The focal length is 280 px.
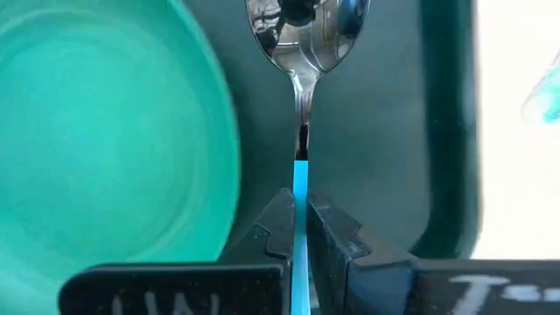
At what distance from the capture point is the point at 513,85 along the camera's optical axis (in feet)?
0.58

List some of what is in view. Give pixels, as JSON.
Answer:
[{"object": "spoon", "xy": [304, 52]}]

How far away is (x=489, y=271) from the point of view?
0.116 ft

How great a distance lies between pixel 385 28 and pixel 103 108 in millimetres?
182

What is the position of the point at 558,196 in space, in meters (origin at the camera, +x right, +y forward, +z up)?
(0.187, 0.188, -0.026)

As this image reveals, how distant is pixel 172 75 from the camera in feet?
0.56

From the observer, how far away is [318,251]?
0.267 feet

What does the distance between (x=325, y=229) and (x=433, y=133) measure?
5.59 inches

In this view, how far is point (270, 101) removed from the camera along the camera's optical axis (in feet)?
0.58

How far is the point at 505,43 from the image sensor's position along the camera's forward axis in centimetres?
17.1

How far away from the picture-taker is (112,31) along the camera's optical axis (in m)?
0.17

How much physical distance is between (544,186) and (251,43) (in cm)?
21.4

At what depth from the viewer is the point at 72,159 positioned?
185 mm

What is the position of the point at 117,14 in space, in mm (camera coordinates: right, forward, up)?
(-97, 170, 86)

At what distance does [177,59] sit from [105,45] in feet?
0.15
